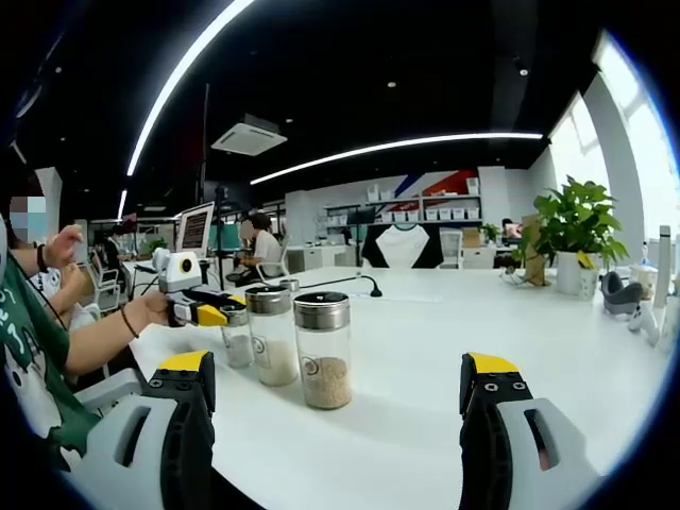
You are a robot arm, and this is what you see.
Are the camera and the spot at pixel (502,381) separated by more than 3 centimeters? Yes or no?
Yes.

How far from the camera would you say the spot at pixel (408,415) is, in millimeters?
174 millimeters.

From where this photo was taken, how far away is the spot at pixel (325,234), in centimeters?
590.1 centimeters.

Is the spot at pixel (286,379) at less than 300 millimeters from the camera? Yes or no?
Yes.

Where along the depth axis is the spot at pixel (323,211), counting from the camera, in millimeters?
5918 millimeters.

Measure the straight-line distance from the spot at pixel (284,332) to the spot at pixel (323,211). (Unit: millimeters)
5824 millimeters.

